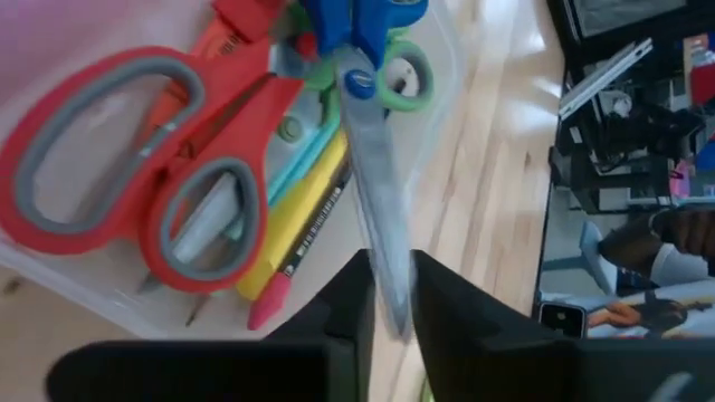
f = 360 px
**Which half of the picture would contain the red-handled scissors @ (229, 82), right or left, after a flip that keeps the top and bottom edges where they are?**
right

**Compared with the right side of the image, does the left side show less or more of the red-handled scissors @ (229, 82)?**
more

